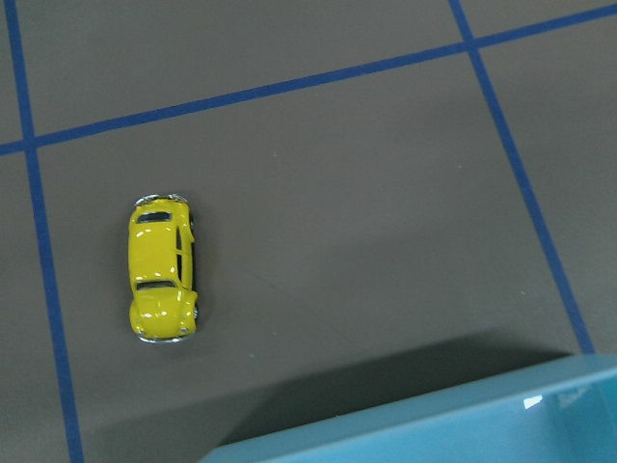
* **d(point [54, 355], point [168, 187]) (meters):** 0.160
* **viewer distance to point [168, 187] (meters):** 0.378
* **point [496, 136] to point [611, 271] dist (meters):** 0.146
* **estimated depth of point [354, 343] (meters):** 0.352
